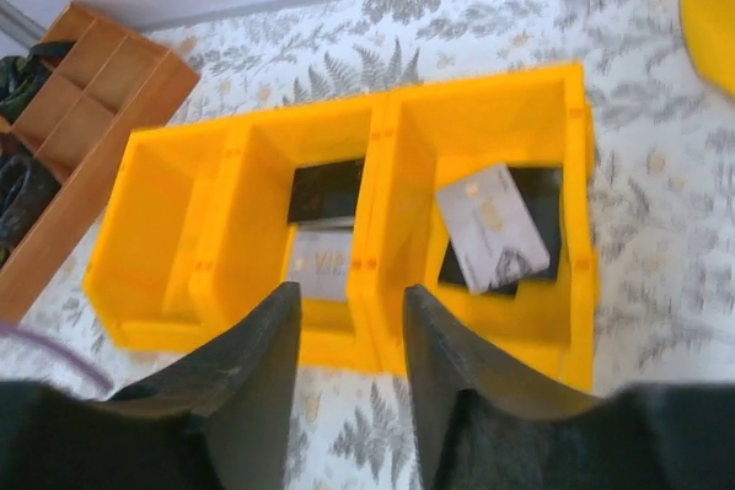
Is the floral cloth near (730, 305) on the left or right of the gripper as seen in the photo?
Right.
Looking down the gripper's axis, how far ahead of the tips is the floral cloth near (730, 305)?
About 7.4cm.
